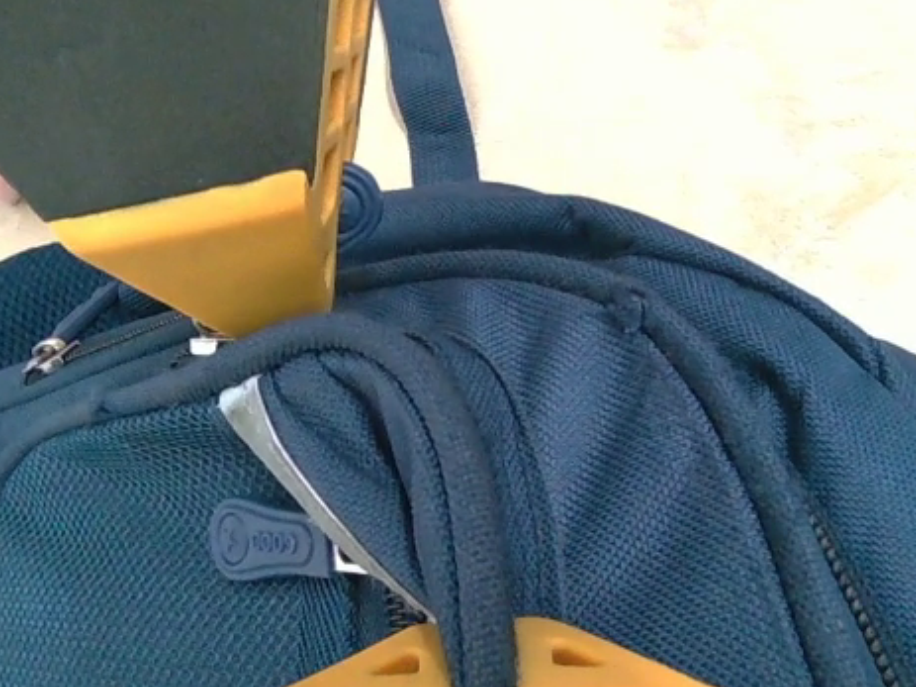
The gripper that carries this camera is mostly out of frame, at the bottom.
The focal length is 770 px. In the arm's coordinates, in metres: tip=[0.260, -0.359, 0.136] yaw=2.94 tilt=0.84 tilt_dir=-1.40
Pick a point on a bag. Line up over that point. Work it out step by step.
Bag: pixel (558, 410)
Going straight down, the gripper lands at: (656, 642)
Offset right in the image ≈ 0.006 m, after correcting for the viewing angle (in raw pixels, the point is left of the landing spot)
Offset up in the image ≈ 0.035 m
Image right, in the arm's axes = (cos(yaw), sin(yaw)) = (cos(2.94), sin(2.94)) = (-0.980, 0.200)
Image up, in the arm's axes = (-sin(yaw), cos(yaw)) = (-0.200, -0.980)
Move = offset right × image right + offset up × image up = 0.006 × (-0.980, 0.200) + 0.035 × (-0.200, -0.980) = (-0.013, -0.033) m
Goal = tip + move = (0.260, -0.359) + (-0.013, -0.033) = (0.247, -0.392) m
Length of the move = √((-0.013)² + (-0.033)²) = 0.035 m
Lined up already (within 0.02 m)? 0.035 ≥ 0.02, so no
